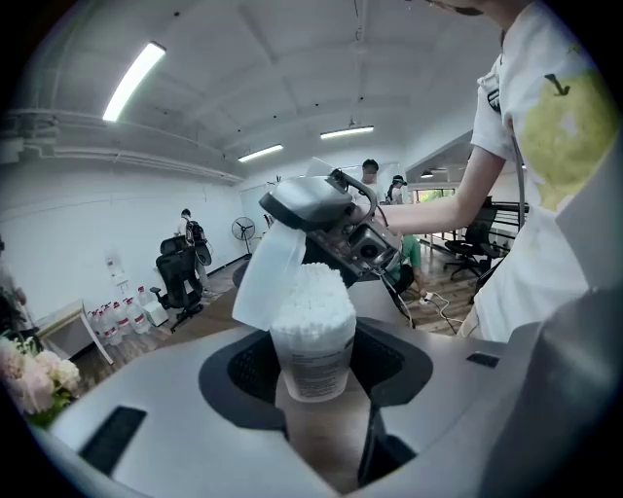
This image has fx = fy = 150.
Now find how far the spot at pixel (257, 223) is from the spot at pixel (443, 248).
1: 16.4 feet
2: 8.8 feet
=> 1: 16.4 feet
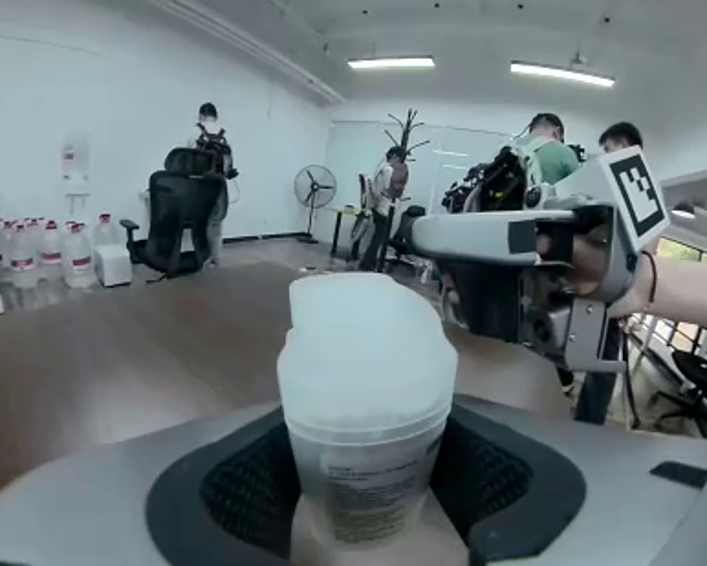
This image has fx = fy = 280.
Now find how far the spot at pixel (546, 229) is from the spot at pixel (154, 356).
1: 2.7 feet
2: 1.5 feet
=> 2: 1.5 feet
